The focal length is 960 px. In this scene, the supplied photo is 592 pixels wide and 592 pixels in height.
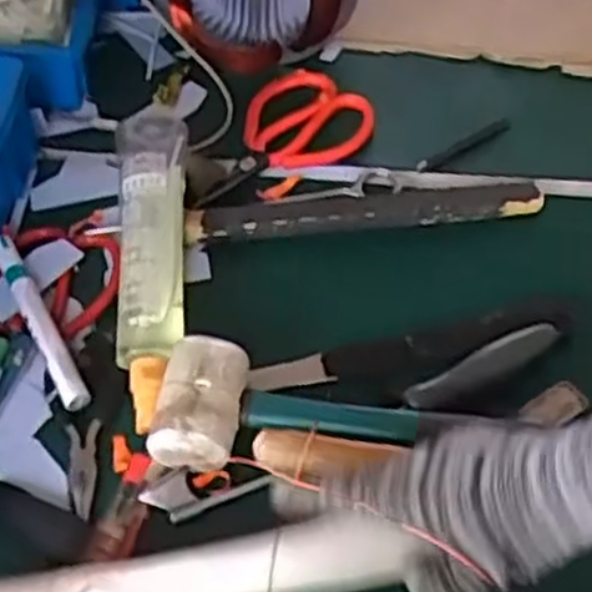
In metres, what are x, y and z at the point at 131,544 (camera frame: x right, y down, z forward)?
(-0.088, 0.133, 0.528)

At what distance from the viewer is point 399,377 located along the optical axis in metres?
0.591

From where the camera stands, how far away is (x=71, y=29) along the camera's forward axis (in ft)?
2.315

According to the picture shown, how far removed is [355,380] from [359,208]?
0.128m

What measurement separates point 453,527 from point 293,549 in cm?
8.7

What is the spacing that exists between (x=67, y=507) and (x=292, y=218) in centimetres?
23.8

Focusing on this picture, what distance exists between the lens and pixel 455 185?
0.670m

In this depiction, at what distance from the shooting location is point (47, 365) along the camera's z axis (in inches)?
23.01

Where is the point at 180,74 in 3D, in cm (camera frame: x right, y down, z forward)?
(-9.1, -17.5, 75.2)

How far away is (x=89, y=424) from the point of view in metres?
0.572

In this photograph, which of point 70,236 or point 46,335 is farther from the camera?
point 70,236

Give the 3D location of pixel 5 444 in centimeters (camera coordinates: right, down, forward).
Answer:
(-17.0, 8.6, 57.5)

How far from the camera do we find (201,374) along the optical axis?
54.6cm

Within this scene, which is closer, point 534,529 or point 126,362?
point 534,529

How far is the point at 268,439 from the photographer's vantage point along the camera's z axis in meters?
0.537

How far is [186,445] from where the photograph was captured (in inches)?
20.73

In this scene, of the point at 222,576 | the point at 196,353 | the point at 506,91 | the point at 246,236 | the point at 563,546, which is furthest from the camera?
the point at 506,91

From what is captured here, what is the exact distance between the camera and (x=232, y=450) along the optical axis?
54.4 centimetres

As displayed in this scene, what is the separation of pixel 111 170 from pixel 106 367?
167 millimetres

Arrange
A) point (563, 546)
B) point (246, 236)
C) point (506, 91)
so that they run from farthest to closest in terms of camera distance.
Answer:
point (506, 91), point (246, 236), point (563, 546)

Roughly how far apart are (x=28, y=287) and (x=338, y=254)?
0.203m

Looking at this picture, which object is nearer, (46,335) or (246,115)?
(46,335)

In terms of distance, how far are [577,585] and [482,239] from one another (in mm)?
244
